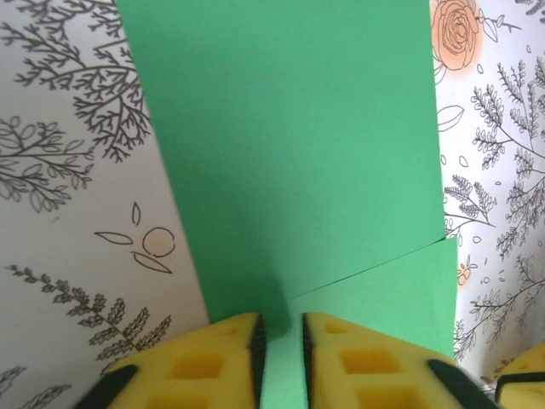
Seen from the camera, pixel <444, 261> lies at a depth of 5 inches.
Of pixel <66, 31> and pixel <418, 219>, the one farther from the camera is pixel <418, 219>.
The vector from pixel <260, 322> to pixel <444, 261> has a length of 3 inches.
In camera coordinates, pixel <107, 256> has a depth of 3 inches.
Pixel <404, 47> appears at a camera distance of 4 inches.
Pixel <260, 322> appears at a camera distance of 3 inches.
